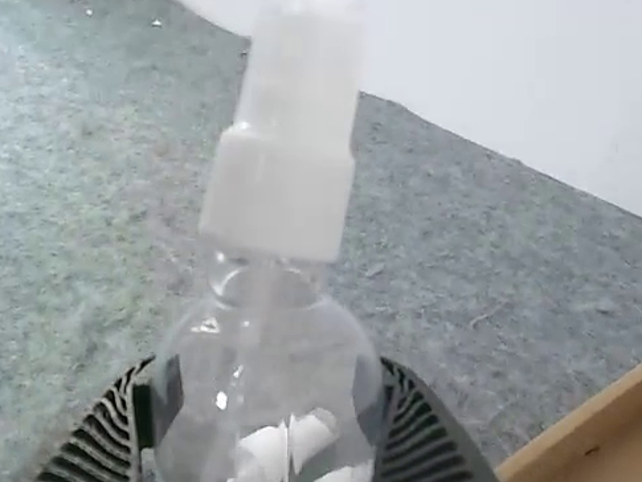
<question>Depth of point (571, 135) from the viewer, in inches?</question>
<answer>16 in.</answer>
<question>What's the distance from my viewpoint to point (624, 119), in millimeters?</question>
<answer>I'd estimate 388 mm.</answer>
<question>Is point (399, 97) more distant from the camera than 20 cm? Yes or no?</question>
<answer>Yes</answer>
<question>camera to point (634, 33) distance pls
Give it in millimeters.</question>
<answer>The camera is 360 mm from point (634, 33).</answer>
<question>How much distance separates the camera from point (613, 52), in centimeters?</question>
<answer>About 37 cm.</answer>
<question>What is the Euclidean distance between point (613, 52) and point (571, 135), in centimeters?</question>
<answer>Roughly 6 cm in a straight line.</answer>
